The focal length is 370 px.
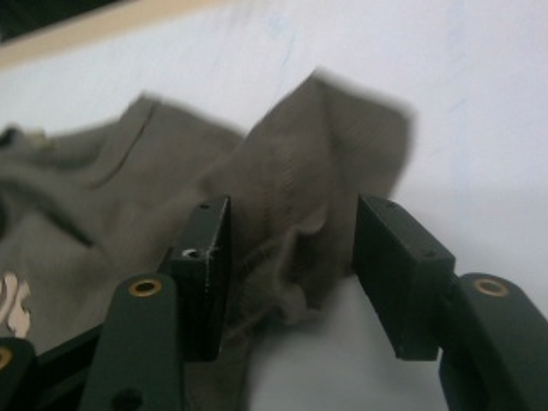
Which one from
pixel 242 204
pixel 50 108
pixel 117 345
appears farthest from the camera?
pixel 50 108

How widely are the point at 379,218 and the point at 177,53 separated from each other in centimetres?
19.2

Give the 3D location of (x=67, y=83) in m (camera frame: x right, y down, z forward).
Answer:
(-0.155, -0.092, 0.271)

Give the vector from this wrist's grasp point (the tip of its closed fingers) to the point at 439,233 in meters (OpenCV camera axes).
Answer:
(0.045, 0.002, 0.001)

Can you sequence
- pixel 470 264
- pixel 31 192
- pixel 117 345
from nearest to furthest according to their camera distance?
pixel 117 345 → pixel 470 264 → pixel 31 192

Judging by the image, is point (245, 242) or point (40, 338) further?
point (40, 338)

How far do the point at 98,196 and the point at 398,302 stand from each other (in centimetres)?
15.6

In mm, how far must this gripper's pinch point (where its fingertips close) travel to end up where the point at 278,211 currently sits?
10

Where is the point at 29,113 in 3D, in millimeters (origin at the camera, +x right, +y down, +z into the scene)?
(-184, -69, 271)

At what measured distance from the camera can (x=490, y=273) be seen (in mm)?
103

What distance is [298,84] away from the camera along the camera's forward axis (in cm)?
17.1

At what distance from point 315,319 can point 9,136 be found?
9.95 inches

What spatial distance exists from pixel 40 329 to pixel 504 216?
0.574 feet

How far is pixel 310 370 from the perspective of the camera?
0.108 meters

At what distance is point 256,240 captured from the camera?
0.122m

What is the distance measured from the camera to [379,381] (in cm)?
10.0

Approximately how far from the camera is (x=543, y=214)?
0.106 metres

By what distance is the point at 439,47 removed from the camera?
0.494ft

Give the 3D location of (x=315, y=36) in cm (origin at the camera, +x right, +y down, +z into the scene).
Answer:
(2.1, -8.3, 18.4)

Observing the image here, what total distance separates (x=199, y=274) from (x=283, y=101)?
9.8 cm

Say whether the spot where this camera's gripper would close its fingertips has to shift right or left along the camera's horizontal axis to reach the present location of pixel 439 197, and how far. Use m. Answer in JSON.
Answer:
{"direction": "right", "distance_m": 0.048}

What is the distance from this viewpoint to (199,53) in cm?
21.9

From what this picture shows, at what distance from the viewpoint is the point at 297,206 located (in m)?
0.120

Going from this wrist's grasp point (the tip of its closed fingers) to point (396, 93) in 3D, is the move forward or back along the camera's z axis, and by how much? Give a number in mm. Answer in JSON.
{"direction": "forward", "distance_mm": 34}

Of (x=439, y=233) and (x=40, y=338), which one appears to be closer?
(x=439, y=233)
